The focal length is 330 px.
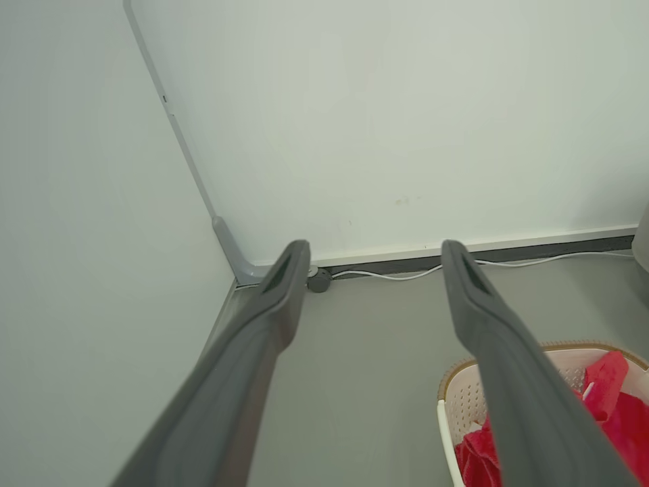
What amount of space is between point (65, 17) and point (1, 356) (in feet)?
1.233

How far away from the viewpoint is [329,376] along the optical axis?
0.588 metres

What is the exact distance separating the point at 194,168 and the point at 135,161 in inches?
5.92

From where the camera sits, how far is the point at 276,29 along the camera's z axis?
0.519 meters

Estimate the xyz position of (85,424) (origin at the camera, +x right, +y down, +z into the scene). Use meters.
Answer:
(-0.255, 0.194, 0.374)

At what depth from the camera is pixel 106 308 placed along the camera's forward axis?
422 millimetres

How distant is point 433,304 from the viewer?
67.1 centimetres

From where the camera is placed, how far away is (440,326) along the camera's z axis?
62.5 centimetres

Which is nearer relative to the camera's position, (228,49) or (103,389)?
(103,389)

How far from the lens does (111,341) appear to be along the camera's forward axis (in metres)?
0.424

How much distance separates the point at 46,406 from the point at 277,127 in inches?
19.41

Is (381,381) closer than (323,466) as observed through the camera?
No

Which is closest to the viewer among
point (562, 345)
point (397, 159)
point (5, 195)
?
point (5, 195)

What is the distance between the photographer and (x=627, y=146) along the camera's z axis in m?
0.568

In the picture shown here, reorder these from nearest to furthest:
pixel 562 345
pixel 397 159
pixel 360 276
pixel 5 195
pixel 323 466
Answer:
1. pixel 5 195
2. pixel 562 345
3. pixel 323 466
4. pixel 397 159
5. pixel 360 276

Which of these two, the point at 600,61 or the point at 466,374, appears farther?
the point at 600,61

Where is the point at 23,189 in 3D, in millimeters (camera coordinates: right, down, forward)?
(-293, -53, 341)

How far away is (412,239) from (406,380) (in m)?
0.305

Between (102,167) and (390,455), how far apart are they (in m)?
0.547

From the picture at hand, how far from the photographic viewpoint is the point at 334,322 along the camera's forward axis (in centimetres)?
68.7

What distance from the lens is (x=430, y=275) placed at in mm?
742

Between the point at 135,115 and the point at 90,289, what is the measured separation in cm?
26.4

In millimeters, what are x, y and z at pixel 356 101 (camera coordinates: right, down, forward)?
(56, -251, 574)
